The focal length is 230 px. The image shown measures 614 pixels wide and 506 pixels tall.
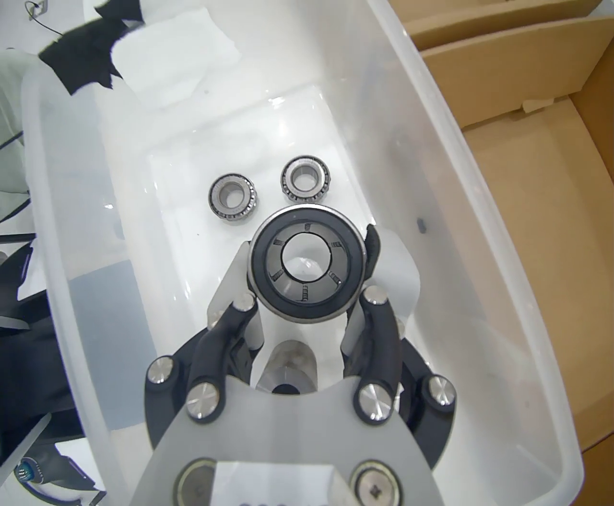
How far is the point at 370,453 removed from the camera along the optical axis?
0.159ft

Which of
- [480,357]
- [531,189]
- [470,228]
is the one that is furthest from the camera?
[531,189]

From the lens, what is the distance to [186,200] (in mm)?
198

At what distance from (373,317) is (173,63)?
0.191 metres

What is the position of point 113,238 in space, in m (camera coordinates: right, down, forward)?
(-0.167, -0.002, 0.200)

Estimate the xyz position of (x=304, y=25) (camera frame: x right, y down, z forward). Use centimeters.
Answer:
(0.3, -14.6, 14.7)

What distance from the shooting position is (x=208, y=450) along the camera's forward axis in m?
0.049

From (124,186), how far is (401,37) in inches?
9.24

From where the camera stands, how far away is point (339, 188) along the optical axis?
0.187 m

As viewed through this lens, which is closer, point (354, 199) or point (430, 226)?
point (430, 226)

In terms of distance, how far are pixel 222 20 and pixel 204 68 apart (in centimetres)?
3.4

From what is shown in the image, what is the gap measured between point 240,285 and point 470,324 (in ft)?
0.391

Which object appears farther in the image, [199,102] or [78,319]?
[199,102]

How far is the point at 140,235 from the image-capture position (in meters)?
0.198

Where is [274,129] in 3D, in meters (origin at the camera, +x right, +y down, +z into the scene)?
(-0.023, -0.097, 0.198)

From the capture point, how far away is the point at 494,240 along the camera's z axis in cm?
8.5

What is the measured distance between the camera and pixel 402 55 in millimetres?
96

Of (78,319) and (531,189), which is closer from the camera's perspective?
(78,319)

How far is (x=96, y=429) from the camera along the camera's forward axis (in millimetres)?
90

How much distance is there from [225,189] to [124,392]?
0.193 meters

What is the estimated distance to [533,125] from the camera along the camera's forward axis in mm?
177

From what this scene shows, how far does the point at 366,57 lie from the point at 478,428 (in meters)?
0.239

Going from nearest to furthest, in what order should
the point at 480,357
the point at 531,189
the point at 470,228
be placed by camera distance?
the point at 470,228 < the point at 480,357 < the point at 531,189
